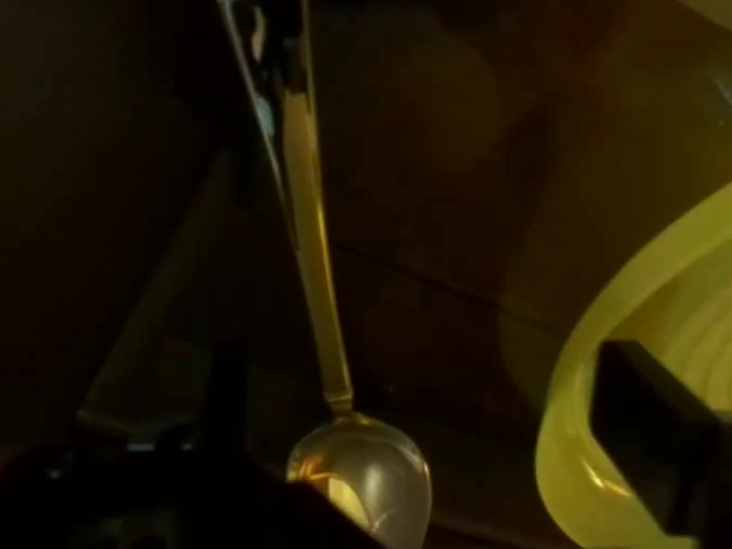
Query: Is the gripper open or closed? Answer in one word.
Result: Open
Query: Quick one: point <172, 317> nearer the lens than point <271, 117>?
Result: no
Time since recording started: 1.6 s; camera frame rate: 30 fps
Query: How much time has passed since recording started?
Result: 1.6 s
Query: Which is more close to camera, point <644, 201> or point <715, 376>? Tell me briefly.
Result: That would be point <644, 201>.
Query: Which is nearer to the camera, would you say: the spoon at <300, 185> or point <410, 383>? Tell me briefly.
Result: The spoon at <300, 185>, it seems.
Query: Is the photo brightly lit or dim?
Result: Dim
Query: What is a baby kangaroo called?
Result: A joey
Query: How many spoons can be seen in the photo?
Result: One
Query: What's the difference between how far point <518, 544> is and how far point <523, 395> is from the camera? Tell me briefly.
Result: Approximately 63 millimetres.
